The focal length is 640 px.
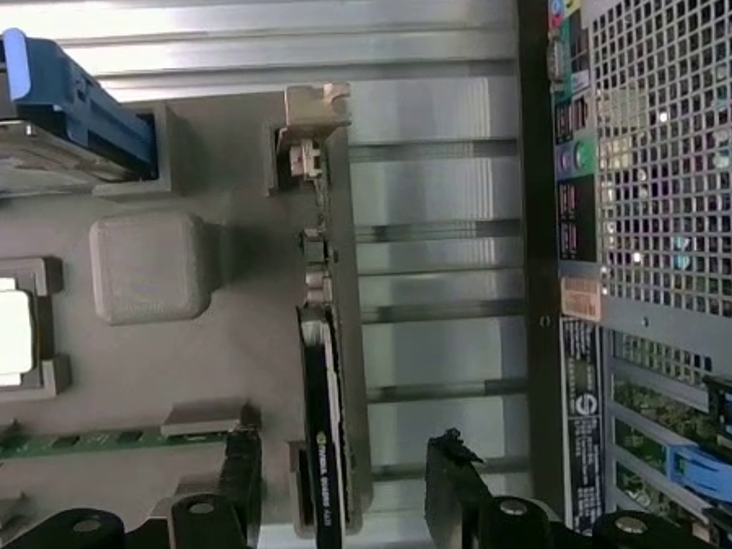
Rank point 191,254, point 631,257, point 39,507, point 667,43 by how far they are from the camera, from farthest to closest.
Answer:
point 39,507, point 631,257, point 667,43, point 191,254

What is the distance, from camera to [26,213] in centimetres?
28.8

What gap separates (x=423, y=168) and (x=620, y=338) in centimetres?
12.1

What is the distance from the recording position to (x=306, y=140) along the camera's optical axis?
22.2cm

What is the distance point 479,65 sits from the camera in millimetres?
317

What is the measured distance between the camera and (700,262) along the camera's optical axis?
20.6 centimetres

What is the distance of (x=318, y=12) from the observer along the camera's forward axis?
1.009 feet

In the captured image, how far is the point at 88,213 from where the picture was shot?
0.292 meters

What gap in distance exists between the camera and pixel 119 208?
293 mm

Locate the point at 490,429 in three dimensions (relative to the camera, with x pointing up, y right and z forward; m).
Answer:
(-0.078, 0.062, 0.329)

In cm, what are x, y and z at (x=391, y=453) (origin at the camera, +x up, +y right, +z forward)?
(-9.0, 1.2, 32.5)

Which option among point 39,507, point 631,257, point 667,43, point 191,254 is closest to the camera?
point 191,254

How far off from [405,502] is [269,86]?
21.8 cm

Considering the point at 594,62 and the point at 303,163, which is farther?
the point at 594,62

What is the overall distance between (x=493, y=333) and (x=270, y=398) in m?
0.115

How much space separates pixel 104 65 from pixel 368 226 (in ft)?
0.494

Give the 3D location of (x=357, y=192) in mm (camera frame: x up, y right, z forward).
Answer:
(41, -5, 316)

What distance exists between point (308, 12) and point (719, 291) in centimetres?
21.8

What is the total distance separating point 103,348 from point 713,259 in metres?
0.253

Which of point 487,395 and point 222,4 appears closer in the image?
point 222,4

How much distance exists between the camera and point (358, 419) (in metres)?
0.316

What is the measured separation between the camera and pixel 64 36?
296mm
